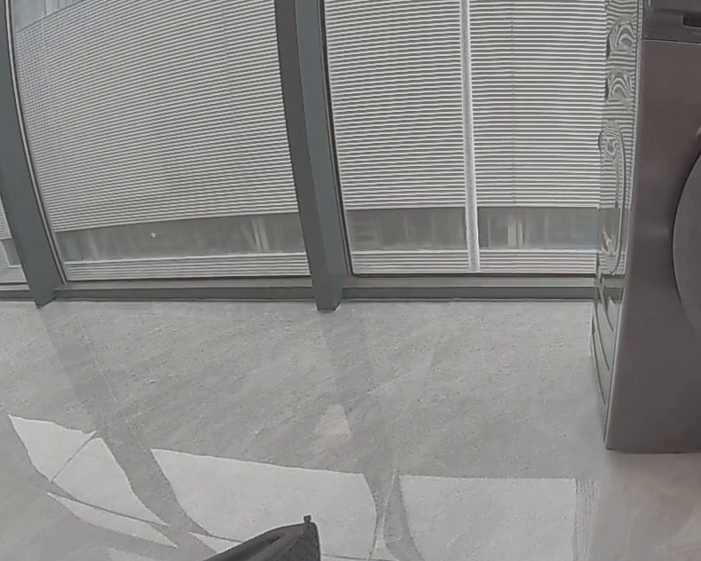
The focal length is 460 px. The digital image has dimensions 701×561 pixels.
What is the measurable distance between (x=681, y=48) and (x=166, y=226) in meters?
1.775

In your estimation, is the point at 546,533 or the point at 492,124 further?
the point at 492,124

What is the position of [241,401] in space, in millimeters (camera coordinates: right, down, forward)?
(-273, 288, 1152)

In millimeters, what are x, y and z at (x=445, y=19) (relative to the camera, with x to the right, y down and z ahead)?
(224, -741, 1198)

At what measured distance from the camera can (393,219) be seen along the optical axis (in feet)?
4.936

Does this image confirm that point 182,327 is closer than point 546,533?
No

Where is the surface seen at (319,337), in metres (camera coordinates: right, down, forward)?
(-0.091, 0.164, 1.377)

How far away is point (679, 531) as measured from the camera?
53.9 centimetres

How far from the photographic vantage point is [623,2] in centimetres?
55.1

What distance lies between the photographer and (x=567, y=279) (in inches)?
52.45

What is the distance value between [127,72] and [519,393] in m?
1.685

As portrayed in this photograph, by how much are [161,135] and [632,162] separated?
1.587 metres

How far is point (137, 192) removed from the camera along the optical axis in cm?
180.9

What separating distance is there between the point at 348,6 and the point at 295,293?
925 mm

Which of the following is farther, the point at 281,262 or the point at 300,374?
the point at 281,262

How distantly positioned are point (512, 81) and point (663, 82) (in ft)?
2.634

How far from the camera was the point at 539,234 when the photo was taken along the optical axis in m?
1.347

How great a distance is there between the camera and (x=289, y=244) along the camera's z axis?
1.657 meters

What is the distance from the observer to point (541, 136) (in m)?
1.228

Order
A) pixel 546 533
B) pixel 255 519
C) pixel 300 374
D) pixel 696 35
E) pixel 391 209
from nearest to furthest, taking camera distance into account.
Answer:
pixel 696 35 < pixel 546 533 < pixel 255 519 < pixel 300 374 < pixel 391 209

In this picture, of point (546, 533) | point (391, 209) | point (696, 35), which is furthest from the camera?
point (391, 209)

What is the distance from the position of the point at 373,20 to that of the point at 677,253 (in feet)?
3.665

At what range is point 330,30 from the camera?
132.8 centimetres
